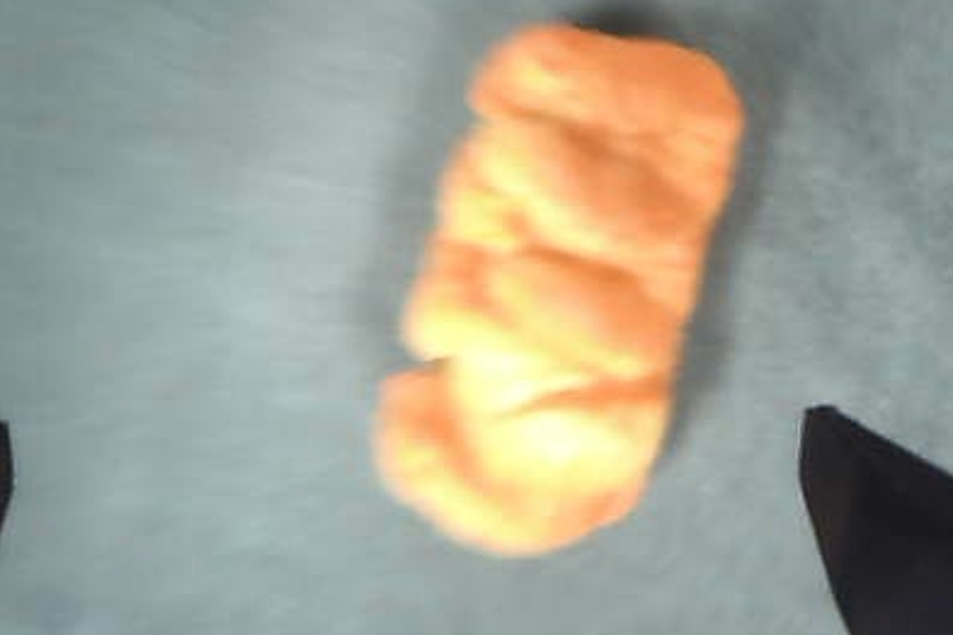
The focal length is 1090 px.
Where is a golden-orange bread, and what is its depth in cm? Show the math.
Pixel: (556, 294)
Opposite edges: (485, 548), (629, 39)
Size in pixels = √((629 - 485)² + (548 - 39)²) = 529 px
Physical size ≈ 10.9 cm
Depth = focal length · physical size / size in pixels = 1090 · 10.9 / 529 = 22.5 cm
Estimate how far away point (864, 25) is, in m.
0.24
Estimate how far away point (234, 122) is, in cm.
29.0
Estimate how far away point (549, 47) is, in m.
0.23
